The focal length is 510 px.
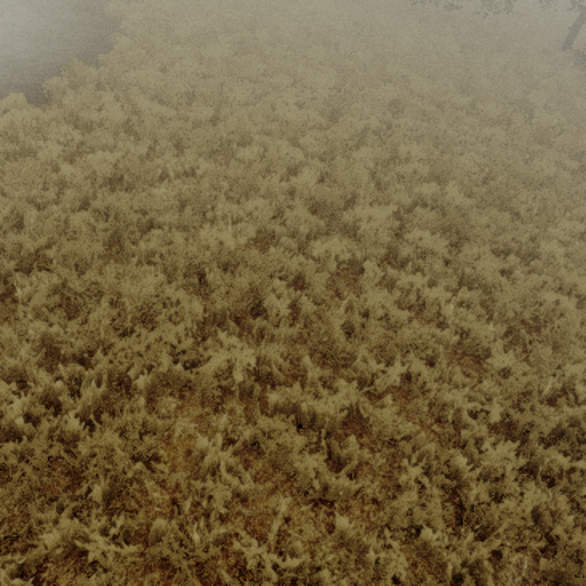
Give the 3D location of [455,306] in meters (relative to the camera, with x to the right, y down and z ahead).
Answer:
(2.33, 0.13, 7.60)

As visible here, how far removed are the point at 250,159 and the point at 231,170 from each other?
728 millimetres

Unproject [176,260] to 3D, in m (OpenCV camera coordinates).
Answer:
(-1.55, -0.48, 6.78)

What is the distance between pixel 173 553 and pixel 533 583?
324cm

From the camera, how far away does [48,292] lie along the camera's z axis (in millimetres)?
5774

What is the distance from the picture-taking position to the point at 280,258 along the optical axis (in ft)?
23.8

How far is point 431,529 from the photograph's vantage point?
495cm

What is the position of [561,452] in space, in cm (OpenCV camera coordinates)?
(296, 169, 617)

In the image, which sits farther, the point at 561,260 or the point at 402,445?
the point at 561,260

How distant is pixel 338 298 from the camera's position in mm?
7364

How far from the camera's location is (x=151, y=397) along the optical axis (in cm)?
559

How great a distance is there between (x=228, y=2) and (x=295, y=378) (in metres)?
16.3

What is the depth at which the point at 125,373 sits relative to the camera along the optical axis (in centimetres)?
565

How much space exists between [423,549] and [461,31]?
2302cm

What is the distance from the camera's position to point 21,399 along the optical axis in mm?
4939

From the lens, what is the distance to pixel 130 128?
956 centimetres

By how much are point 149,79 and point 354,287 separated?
6590 mm

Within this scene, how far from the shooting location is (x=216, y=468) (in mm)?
5132

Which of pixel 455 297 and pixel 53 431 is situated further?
pixel 455 297

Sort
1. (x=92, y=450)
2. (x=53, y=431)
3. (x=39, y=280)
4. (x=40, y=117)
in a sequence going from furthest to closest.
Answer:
(x=40, y=117), (x=39, y=280), (x=53, y=431), (x=92, y=450)

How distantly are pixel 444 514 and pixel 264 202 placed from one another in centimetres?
473

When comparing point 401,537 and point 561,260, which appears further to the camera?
point 561,260

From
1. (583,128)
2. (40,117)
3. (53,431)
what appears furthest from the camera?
(583,128)
